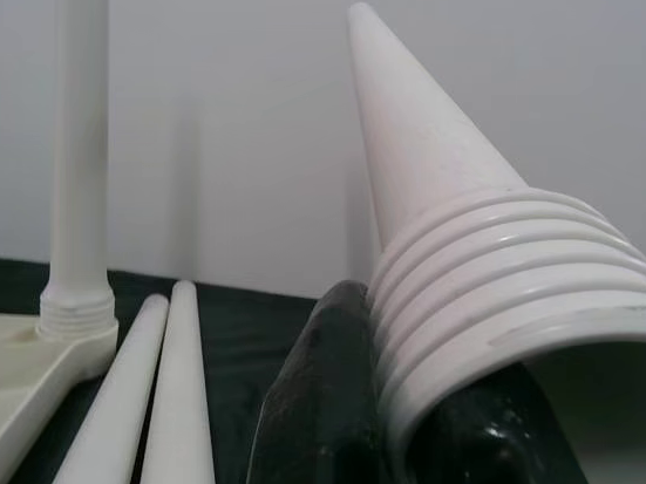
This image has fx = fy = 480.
Q1. Is the distance from the camera to the spot at pixel (x=38, y=387) smaller than the distance from the camera to the spot at pixel (x=410, y=359)?
A1. no

Q2. From where the camera stands, is the spot at pixel (x=191, y=335) or the spot at pixel (x=498, y=204) closer? Use a full sentence.
A2. Of the spot at pixel (x=191, y=335) and the spot at pixel (x=498, y=204), the shallower in depth is the spot at pixel (x=498, y=204).

Q3. Check if the spot at pixel (x=393, y=286) is closer to camera than the spot at pixel (x=164, y=246).
A3. yes

Q4. need distance the spot at pixel (x=38, y=387) to the spot at pixel (x=191, y=335)
(in centimetres) Use a full sentence.
A4. The Euclidean distance from the spot at pixel (x=38, y=387) to the spot at pixel (x=191, y=335) measures 11.0 cm.

Q5. How far is the spot at pixel (x=428, y=254) from me, looking through this camera (centimetres)? Use a full sentence.
A5. The camera is separated from the spot at pixel (x=428, y=254) by 6.8 cm.

Q6. Tell me the distance between the spot at pixel (x=410, y=359) and the spot at pixel (x=164, y=246). (in centimetres) Use a full sentence.
A6. The spot at pixel (x=410, y=359) and the spot at pixel (x=164, y=246) are 50.9 cm apart.

Q7. Between the spot at pixel (x=498, y=204) and the spot at pixel (x=428, y=254), how far is it (centimetres)? Use a full sentence.
A7. The spot at pixel (x=428, y=254) and the spot at pixel (x=498, y=204) sit about 1.3 cm from each other.

